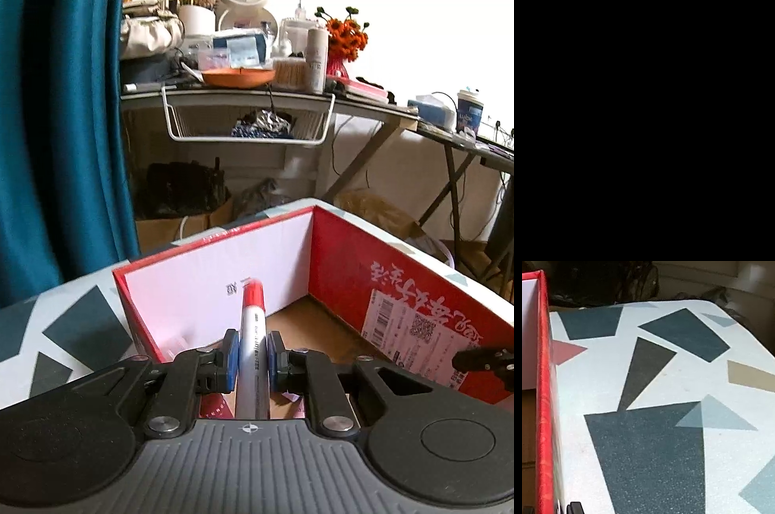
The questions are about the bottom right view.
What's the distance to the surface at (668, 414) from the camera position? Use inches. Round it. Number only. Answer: 13
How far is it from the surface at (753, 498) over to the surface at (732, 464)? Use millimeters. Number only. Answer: 38
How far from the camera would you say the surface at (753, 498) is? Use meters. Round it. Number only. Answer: 0.26
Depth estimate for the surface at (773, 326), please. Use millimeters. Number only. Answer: 1108
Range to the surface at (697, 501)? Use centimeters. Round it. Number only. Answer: 26
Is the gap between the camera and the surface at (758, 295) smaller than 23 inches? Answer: nope
